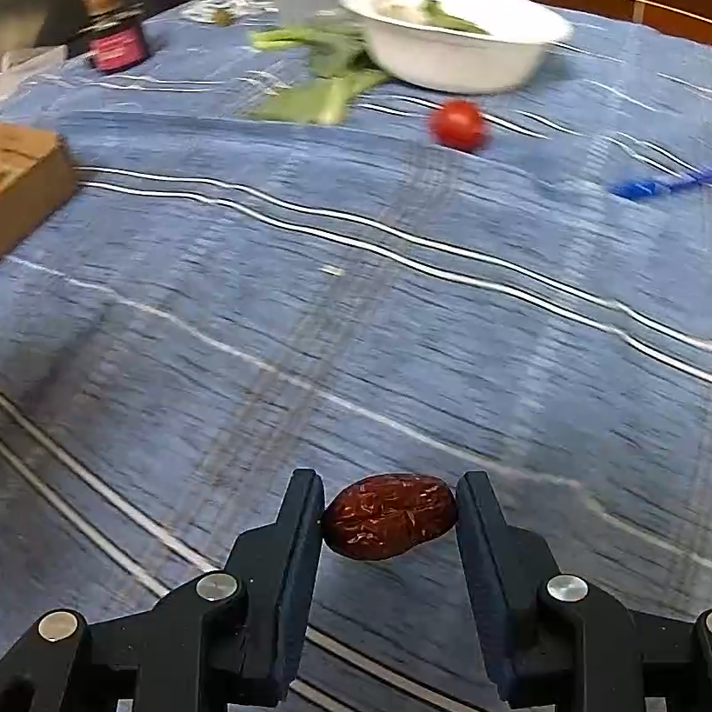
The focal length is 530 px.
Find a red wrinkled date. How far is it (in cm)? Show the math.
Location: (389, 515)
Edge pixels: (373, 476), (403, 553)
Span in pixels = √((403 − 373)² + (553 − 476)²) = 83 px
Actual span ≈ 1.9 cm
Distance from the camera = focal length × actual span / span in pixels = 530 × 1.9 / 83 = 12.1 cm
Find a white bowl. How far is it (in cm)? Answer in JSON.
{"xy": [514, 72], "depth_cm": 30.0}
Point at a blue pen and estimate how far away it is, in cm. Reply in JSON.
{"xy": [693, 180], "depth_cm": 24.8}
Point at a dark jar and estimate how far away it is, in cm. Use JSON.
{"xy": [114, 34], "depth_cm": 40.3}
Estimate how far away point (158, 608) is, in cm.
7.1
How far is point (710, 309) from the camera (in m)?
0.188
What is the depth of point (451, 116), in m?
0.265
